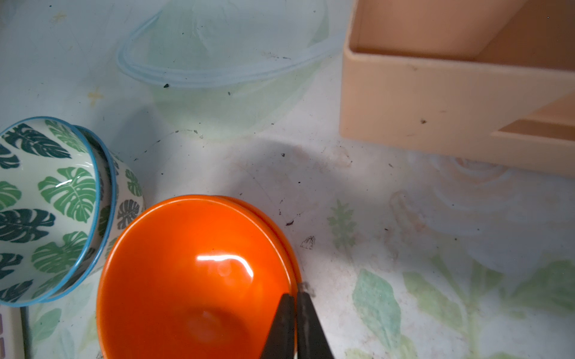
The depth of the surface at 327,128 exceeds that of the surface at 240,302 by 4.9 centimetres.
The camera's distance to the surface at 407,93 comes out to 9.3 centimetres.
Ranking the surface at 99,42 and the surface at 427,178 by depth, the farther comes out as the surface at 99,42.
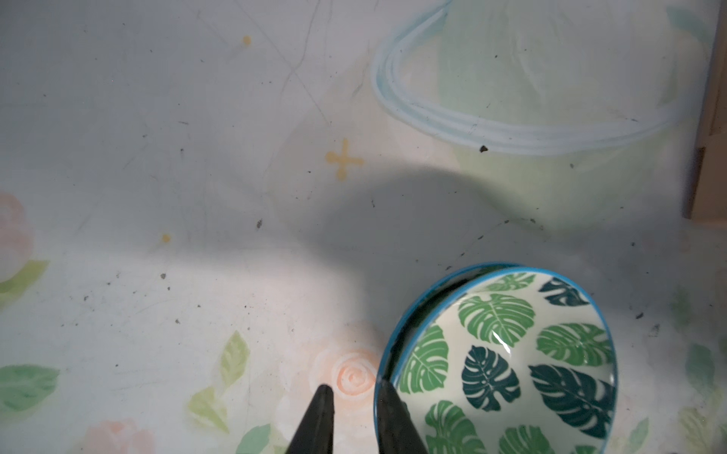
The camera's distance to the surface at 121,205 comes out to 14.0 centimetres.
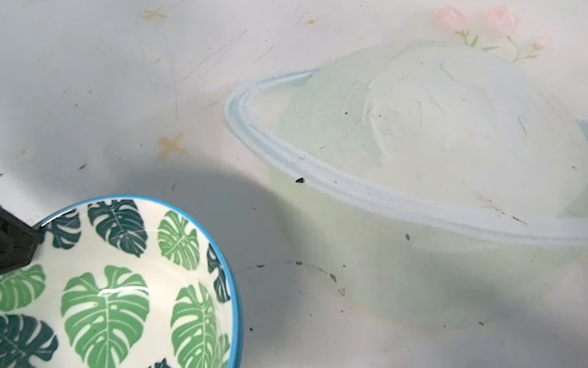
The camera's distance to the surface at 21,337 comes out to 20.6 centimetres.
